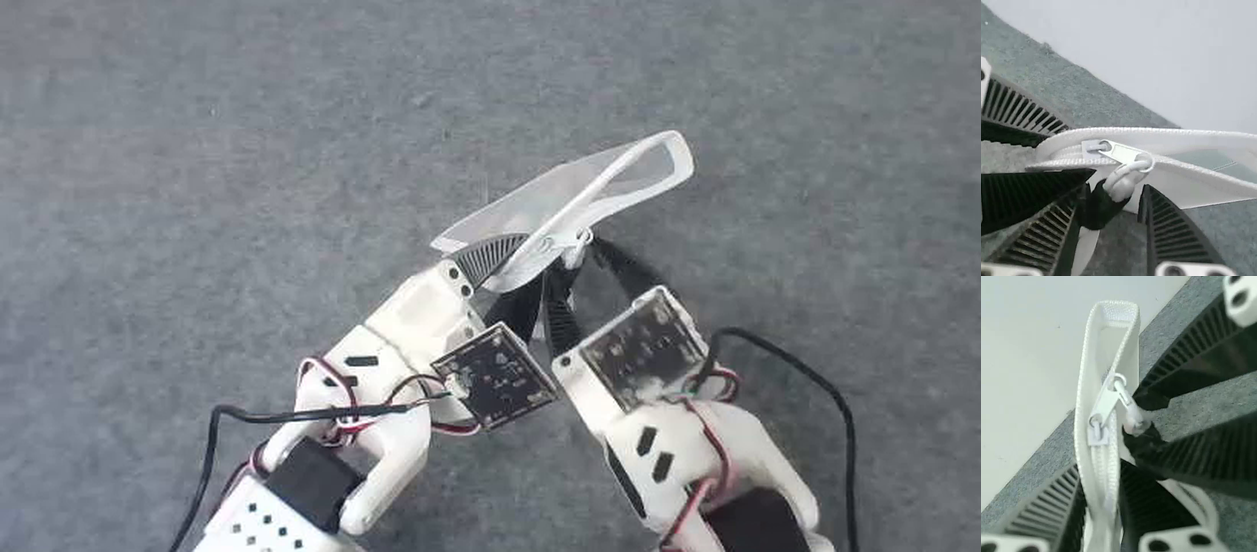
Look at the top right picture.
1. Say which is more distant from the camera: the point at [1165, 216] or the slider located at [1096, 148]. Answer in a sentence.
The more distant is the slider located at [1096, 148].
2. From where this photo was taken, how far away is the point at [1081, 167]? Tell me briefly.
14.4 cm, roughly.
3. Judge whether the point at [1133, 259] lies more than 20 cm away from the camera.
yes
